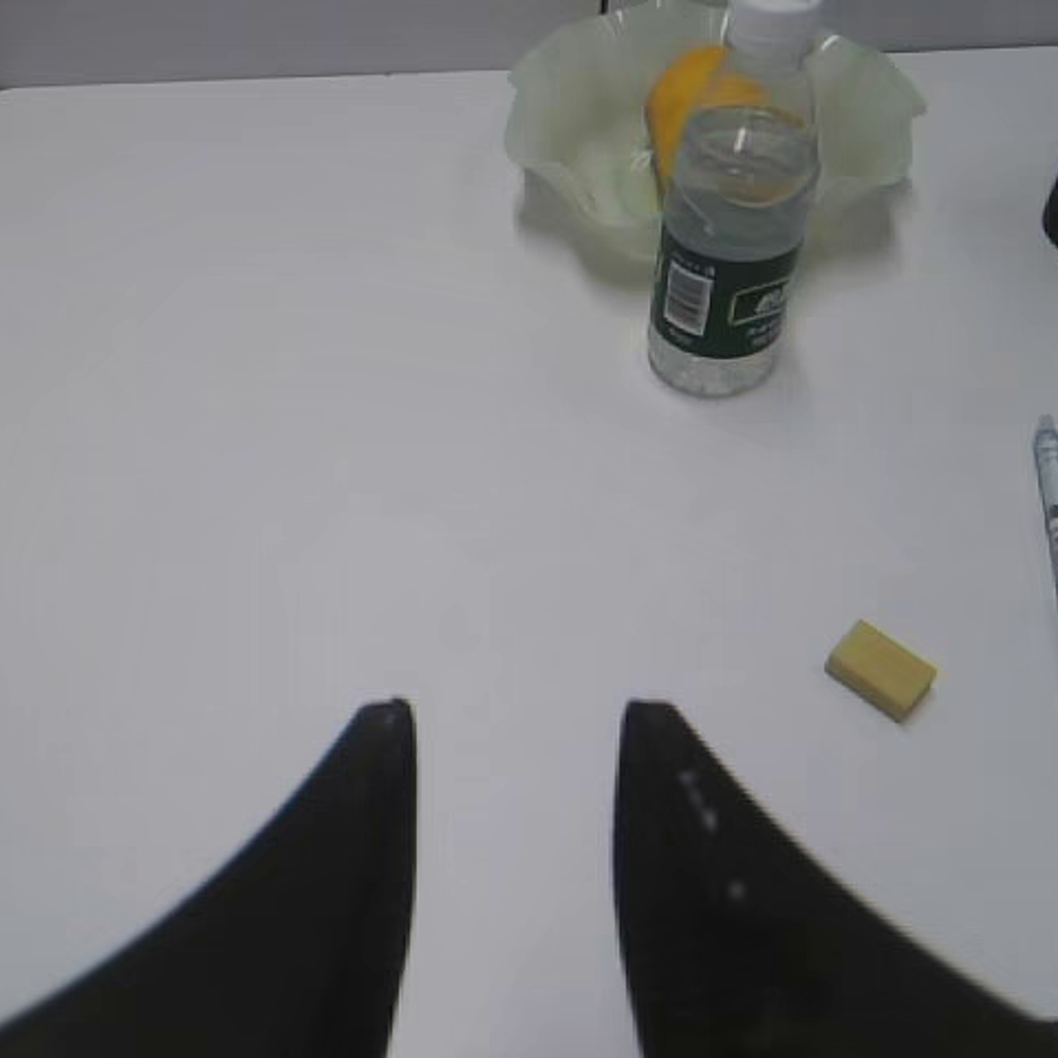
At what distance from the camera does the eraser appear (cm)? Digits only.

38.5

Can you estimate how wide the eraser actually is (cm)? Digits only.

2.3

